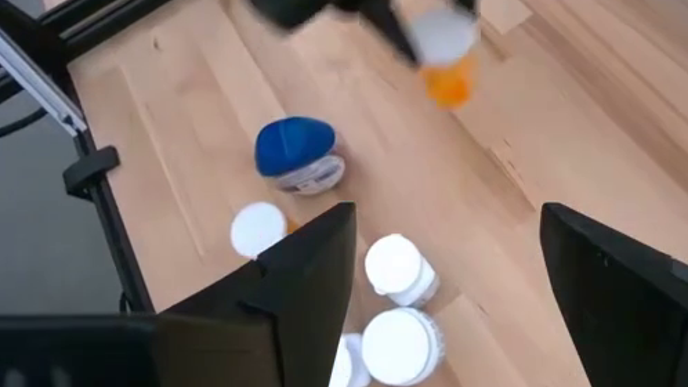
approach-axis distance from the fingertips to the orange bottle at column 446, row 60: 19.1 centimetres
